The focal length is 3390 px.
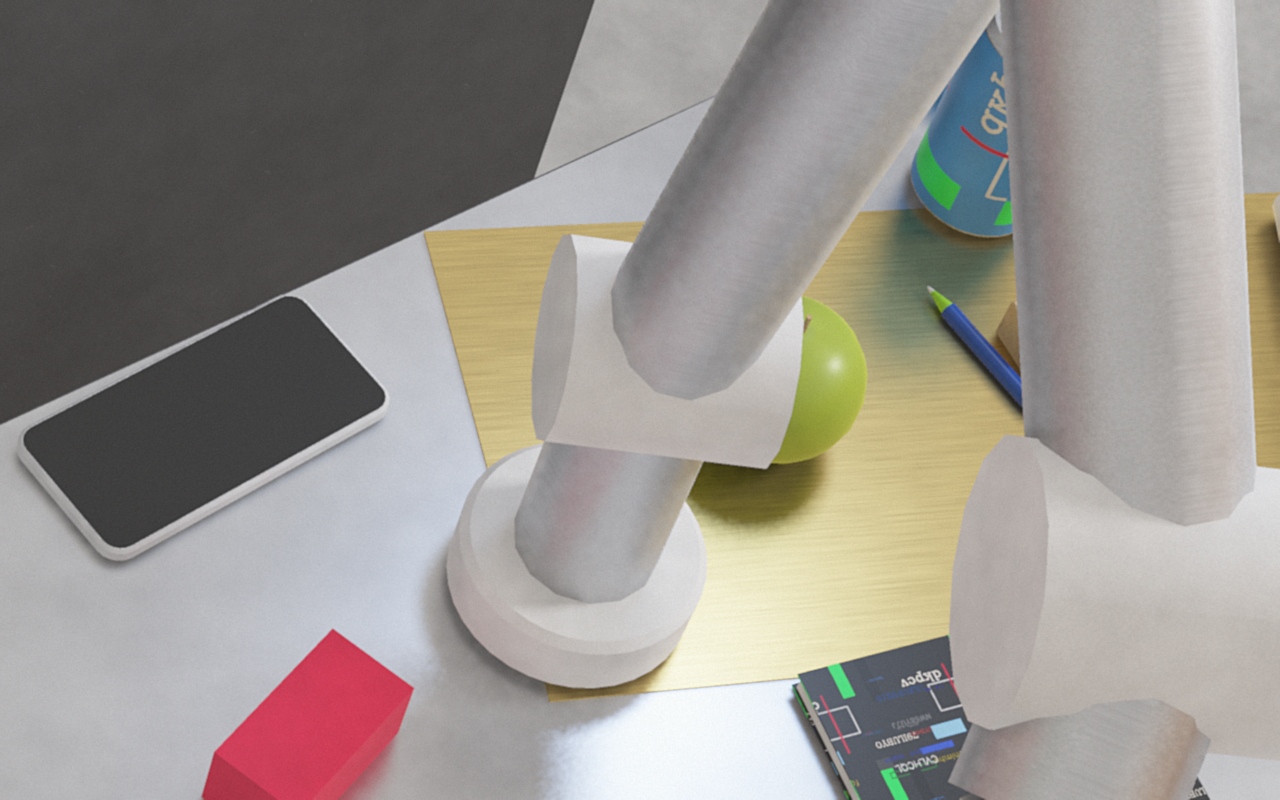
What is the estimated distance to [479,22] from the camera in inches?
80.73

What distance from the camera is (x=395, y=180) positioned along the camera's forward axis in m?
2.13

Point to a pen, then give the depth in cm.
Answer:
[979,346], 161.5 cm

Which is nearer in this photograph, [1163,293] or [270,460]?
[1163,293]

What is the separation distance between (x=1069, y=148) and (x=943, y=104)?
0.72 m

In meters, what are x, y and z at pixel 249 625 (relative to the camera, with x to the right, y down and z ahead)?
(-0.165, 0.095, 1.433)

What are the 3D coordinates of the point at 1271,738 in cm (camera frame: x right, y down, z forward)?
(17.6, 9.4, 94.4)

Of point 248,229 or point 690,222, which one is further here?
point 248,229

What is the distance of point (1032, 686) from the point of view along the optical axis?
0.92 meters

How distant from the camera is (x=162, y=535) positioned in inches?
56.75

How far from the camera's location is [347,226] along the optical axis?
2140 mm

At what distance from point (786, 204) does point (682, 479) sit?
241mm

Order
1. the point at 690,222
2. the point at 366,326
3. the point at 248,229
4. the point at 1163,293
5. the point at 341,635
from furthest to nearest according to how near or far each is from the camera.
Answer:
the point at 248,229, the point at 366,326, the point at 341,635, the point at 690,222, the point at 1163,293

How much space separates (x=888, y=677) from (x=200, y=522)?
0.31 m

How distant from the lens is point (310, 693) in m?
1.38

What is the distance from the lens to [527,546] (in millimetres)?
1434

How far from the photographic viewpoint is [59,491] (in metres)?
1.44

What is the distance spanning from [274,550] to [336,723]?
0.11 metres
